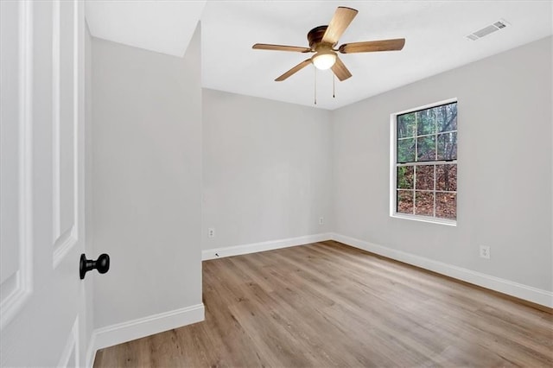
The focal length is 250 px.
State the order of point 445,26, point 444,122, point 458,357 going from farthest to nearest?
point 444,122 > point 445,26 > point 458,357

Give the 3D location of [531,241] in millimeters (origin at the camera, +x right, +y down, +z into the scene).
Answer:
(2506, 564, 2486)

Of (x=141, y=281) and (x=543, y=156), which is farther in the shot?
(x=543, y=156)

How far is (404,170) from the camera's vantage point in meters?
3.74

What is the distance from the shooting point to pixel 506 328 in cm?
202

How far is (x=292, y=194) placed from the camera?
4.49 m

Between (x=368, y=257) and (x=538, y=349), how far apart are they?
2066 millimetres

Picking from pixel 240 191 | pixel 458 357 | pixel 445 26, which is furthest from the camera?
pixel 240 191

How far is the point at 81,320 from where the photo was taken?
0.71m

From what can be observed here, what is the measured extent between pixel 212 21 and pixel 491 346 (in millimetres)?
3288

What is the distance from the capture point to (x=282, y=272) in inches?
126

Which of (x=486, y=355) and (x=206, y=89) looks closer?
(x=486, y=355)

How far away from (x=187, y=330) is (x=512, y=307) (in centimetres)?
292

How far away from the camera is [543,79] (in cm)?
242

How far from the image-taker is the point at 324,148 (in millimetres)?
4824

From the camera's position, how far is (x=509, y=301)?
2.46 m

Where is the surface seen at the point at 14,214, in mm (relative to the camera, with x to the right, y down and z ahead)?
(-316, 37, 306)

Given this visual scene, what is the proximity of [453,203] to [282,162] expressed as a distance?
98.8 inches

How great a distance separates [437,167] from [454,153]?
0.85 ft

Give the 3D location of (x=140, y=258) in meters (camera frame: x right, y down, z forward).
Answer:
(-1.02, 0.56, 1.91)

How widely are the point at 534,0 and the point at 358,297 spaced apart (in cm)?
282

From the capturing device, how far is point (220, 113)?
12.6 feet

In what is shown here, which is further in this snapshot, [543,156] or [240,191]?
[240,191]
